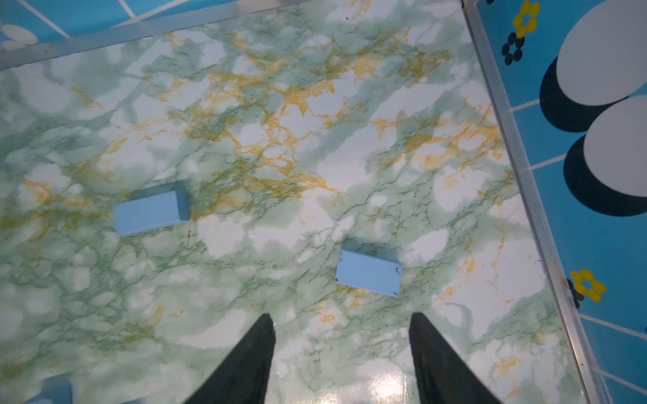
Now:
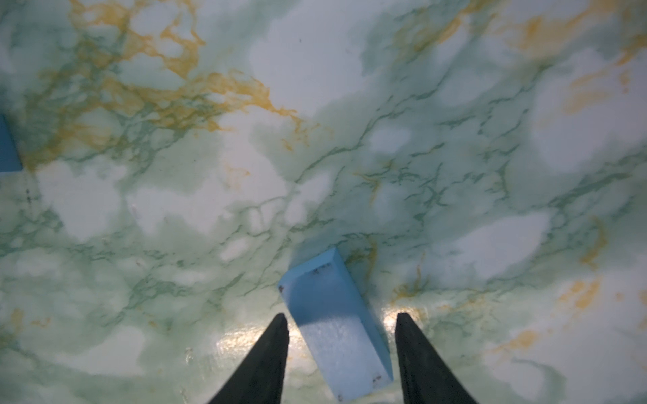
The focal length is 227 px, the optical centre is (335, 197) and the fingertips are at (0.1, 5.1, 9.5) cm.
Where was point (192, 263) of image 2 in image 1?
[281, 265]
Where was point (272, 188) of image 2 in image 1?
[326, 223]
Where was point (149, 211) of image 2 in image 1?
[260, 238]
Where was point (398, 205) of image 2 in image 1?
[384, 228]
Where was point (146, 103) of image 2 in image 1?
[266, 186]
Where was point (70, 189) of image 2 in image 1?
[216, 229]
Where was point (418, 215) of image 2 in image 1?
[394, 233]
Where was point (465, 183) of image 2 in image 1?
[412, 218]
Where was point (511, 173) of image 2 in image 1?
[429, 212]
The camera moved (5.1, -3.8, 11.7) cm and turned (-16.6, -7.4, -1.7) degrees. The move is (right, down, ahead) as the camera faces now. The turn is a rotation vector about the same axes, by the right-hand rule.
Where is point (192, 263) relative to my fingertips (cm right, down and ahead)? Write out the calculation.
In image 1: (281, 265)
Lens distortion: small
With the camera's turn undone = (281, 265) rotated by (16.6, 7.4, 1.7) degrees = (312, 195)
Disparity in x = 312 - 192 = 120 px
Pixels from centre = 312 - 335 = -23 px
Depth = (focal length * move right - pixels from centre * move ahead) / disparity = (227 * 5.1 - (-23) * 11.7) / 120 = (1157.7 - (-269.1)) / 120 = 1426.8 / 120 = 11.9 cm
Right of the camera: about -7.6 cm
Down from the camera: about 3.2 cm
From the fingertips = (right, down, depth) - fingertips = (-7.6, 3.2, 11.9) - (0.1, 5.1, 9.5) = (-7.7, -1.9, 2.4) cm
Would closing now pinch that exact spot? no
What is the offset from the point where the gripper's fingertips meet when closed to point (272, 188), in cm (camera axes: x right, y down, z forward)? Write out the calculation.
In image 1: (326, 223)
Lens distortion: small
With the camera's turn undone = (326, 223) rotated by (16.6, 7.4, 1.7) degrees = (356, 157)
Disparity in x = 356 - 272 = 84 px
Pixels from centre = 356 - 335 = 21 px
Depth = (focal length * move right - pixels from centre * move ahead) / disparity = (227 * 5.1 - 21 * 11.7) / 84 = (1157.7 - 245.7) / 84 = 912 / 84 = 10.9 cm
Right of the camera = (x - centre x) * depth / focal length = (272 - 335) * 10.9 / 227 = -3.0 cm
Down from the camera = (y - centre y) * depth / focal length = (188 - 197) * 10.9 / 227 = -0.4 cm
From the fingertips = (right, down, depth) - fingertips = (-3.0, -0.4, 10.9) - (0.1, 5.1, 9.5) = (-3.1, -5.5, 1.4) cm
Would closing now pinch that exact spot? no
